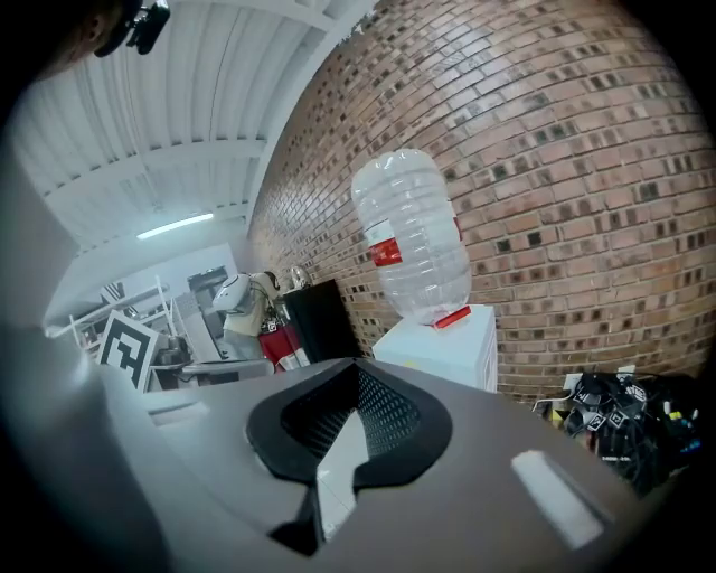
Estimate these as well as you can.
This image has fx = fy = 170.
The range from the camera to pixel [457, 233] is 34.0 centimeters.
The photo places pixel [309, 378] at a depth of 8.1 centimeters.
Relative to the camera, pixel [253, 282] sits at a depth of 152.0 centimeters.
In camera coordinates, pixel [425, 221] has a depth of 32.5 centimeters.
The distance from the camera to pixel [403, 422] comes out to 6.3 centimeters.
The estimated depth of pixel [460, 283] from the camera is 35.0 centimeters.
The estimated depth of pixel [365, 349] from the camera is 130.4 centimeters.
